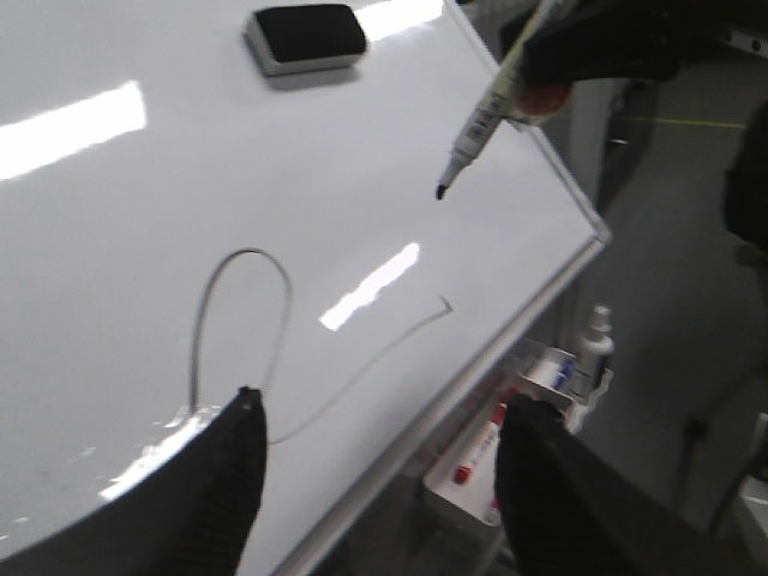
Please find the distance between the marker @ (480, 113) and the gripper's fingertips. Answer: ~203 millimetres
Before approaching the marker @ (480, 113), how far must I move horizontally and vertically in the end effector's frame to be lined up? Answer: right: 49 millimetres, up: 40 millimetres
